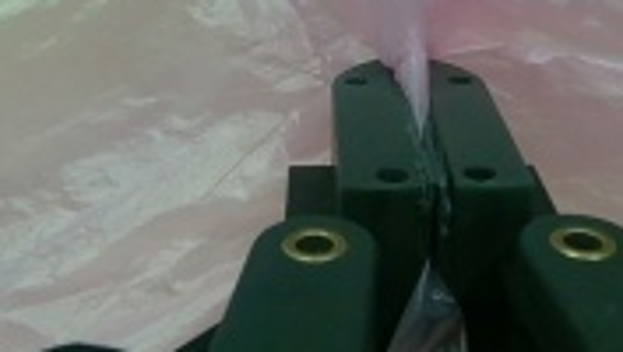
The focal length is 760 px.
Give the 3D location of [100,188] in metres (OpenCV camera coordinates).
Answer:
(-0.045, 0.002, 0.165)

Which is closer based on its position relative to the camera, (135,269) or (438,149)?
(438,149)

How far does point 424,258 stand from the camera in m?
0.089

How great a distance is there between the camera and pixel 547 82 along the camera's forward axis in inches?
5.51

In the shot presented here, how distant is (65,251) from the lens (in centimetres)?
15.5

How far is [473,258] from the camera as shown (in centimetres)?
8.6

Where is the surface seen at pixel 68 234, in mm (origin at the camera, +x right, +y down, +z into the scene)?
(-49, 12, 159)

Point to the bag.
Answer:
(121, 100)

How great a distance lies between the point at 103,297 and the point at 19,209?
0.112 feet

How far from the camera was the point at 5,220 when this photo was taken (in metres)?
0.165

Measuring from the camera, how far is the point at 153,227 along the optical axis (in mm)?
156

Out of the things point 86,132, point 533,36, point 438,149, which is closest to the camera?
point 438,149

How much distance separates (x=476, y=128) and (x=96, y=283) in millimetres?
86

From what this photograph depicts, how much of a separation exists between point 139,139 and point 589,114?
9.4 cm

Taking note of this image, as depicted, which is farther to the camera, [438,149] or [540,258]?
[438,149]

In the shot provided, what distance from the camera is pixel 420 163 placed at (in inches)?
3.56

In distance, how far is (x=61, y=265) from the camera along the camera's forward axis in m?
0.152

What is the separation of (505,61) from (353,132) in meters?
0.058
